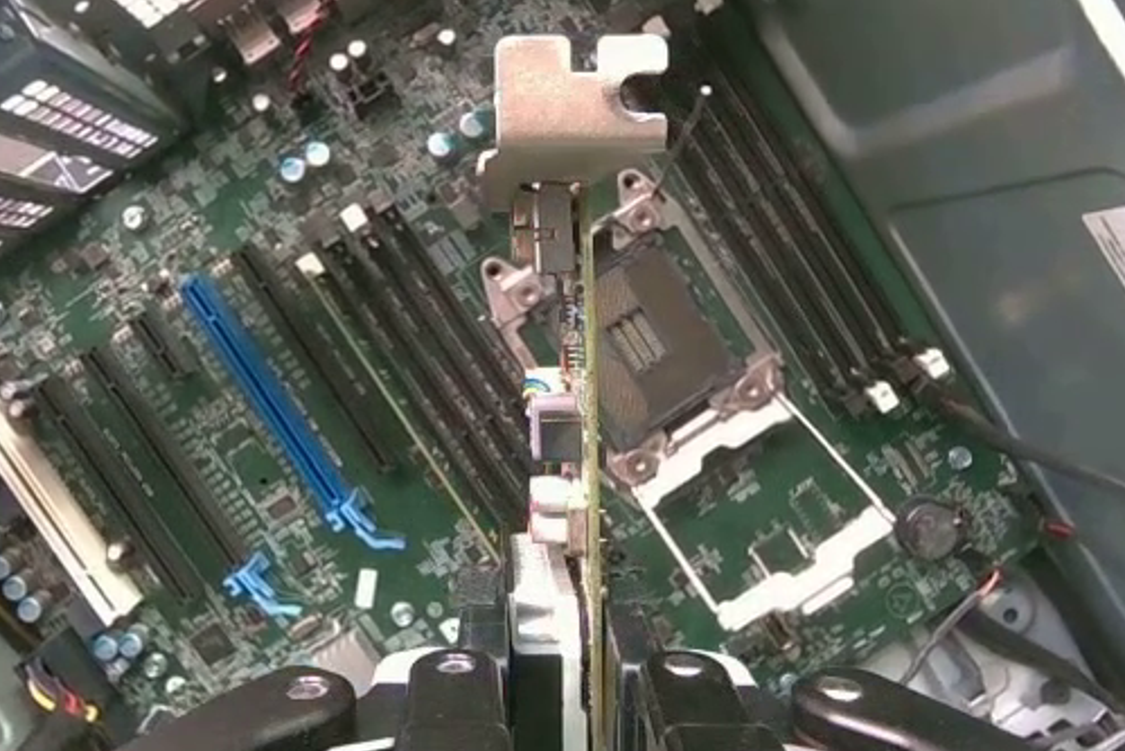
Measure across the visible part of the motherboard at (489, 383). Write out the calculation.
Real size ≈ 30.3 cm
Opposite edges: (91, 646), (827, 161)
Size in pixels = √((827 - 91)² + (646 - 161)²) = 881 px
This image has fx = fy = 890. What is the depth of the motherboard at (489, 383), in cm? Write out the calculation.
Distance from the camera = focal length × real size / size in pixels = 890 × 30.3 / 881 = 30.6 cm
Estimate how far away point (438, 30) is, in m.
0.300
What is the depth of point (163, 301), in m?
0.303
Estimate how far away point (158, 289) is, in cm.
30.0
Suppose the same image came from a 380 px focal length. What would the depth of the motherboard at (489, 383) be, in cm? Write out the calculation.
Distance from the camera = focal length × real size / size in pixels = 380 × 30.3 / 881 = 13.1 cm
